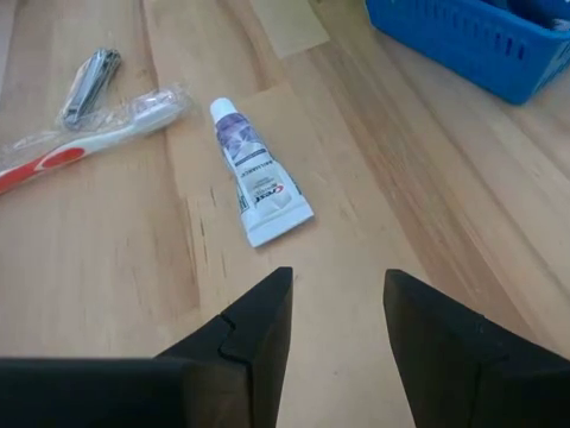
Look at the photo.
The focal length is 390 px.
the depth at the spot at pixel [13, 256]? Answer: 245 mm
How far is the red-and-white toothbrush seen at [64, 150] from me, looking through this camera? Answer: 270 mm
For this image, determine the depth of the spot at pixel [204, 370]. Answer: 41 mm
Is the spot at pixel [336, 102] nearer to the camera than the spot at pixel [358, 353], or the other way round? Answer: the spot at pixel [358, 353]
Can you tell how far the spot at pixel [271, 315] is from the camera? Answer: 75 mm
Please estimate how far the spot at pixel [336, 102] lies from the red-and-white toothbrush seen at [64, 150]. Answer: 186 mm
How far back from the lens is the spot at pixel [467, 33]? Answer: 204 mm
